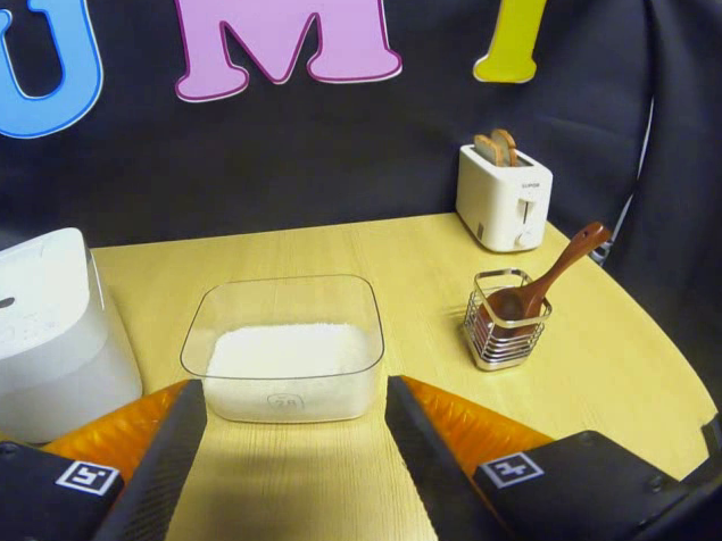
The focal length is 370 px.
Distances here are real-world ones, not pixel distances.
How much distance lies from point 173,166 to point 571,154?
82.5 cm

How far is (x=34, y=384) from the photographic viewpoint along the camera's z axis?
0.701ft

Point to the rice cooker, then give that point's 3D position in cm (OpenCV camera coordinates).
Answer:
[28,341], at (-26.8, 8.1, 20.8)

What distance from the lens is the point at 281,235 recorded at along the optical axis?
740 millimetres

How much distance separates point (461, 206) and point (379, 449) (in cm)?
58.4

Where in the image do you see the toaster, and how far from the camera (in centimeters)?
[504, 197], 58.0 centimeters

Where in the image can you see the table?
[290,540]

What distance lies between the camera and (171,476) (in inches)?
3.41

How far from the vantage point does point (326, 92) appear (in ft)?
1.729

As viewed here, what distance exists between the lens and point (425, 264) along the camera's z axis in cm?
64.8

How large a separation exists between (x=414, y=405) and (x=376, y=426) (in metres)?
0.277

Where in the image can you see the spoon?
(552, 267)

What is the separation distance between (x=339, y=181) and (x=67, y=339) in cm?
55.6

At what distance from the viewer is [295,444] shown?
34.4 cm

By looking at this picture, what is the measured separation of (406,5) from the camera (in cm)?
41.9

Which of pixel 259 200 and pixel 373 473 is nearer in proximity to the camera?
pixel 373 473

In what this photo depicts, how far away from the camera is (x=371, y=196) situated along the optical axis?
717mm

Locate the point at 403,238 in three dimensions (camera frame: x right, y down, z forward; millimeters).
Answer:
(84, -70, 723)

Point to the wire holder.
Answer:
(504, 335)

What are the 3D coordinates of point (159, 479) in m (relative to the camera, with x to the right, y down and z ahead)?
(-0.052, 0.071, 0.078)

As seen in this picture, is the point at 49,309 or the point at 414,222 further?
the point at 414,222

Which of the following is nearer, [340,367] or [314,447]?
[314,447]
